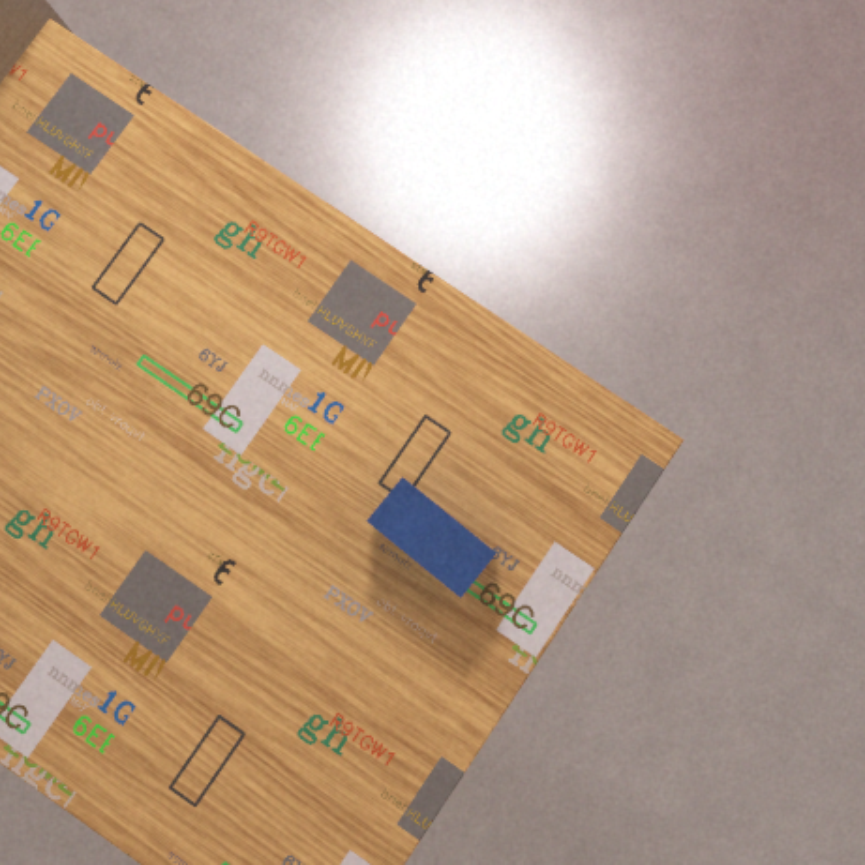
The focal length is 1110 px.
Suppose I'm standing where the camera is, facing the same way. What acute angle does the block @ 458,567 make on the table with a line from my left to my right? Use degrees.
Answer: 39 degrees
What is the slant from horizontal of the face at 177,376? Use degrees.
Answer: 0 degrees
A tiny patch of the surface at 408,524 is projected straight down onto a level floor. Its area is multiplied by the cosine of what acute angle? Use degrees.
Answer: 0 degrees
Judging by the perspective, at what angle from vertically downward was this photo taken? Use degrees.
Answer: 7 degrees
